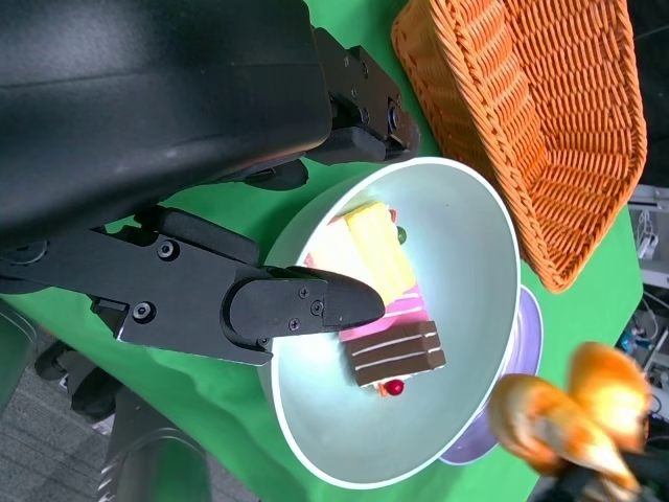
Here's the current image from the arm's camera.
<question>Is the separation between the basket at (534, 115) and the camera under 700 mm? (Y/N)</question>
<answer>Y.</answer>
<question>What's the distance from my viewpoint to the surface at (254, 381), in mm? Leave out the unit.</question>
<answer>301</answer>
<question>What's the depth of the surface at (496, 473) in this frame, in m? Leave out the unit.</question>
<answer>0.53</answer>
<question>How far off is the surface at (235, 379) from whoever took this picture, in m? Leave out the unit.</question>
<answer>0.29</answer>
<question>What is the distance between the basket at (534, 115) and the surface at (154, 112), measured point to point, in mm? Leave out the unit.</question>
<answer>433</answer>
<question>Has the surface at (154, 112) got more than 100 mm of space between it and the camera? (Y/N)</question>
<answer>N.</answer>
